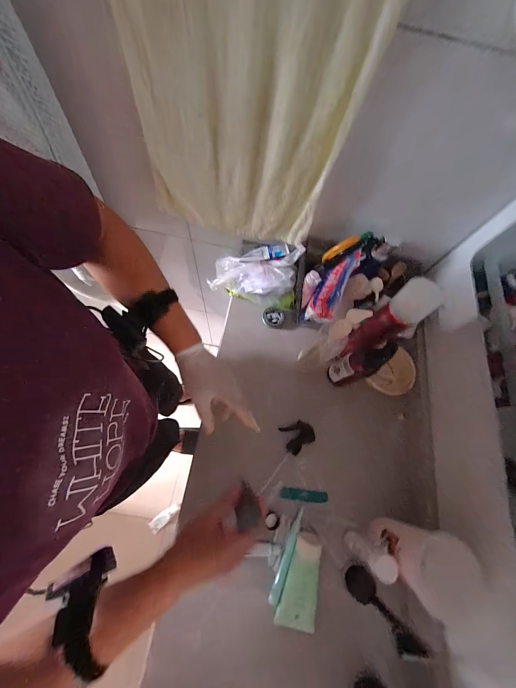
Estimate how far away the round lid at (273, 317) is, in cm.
59.2
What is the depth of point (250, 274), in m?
0.53
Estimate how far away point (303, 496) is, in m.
0.48
